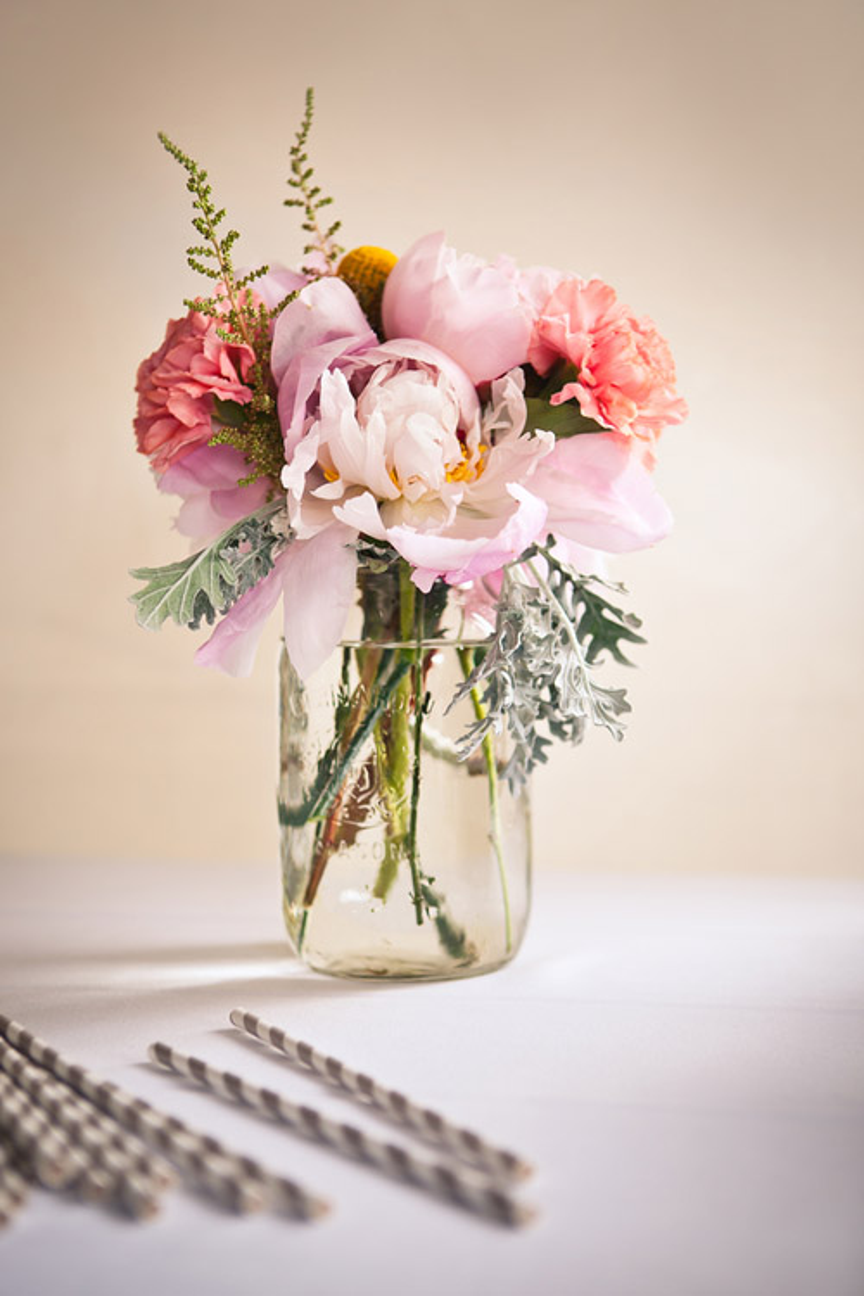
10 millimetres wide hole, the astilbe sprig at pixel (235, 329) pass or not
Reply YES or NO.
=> NO
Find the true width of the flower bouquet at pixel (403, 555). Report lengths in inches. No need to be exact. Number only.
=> 7
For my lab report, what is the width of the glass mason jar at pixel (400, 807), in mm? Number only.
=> 88
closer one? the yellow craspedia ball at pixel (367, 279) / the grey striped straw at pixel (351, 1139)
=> grey striped straw
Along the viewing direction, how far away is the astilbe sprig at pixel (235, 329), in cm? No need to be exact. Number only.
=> 69
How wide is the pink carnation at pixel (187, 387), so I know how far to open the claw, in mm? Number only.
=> 52
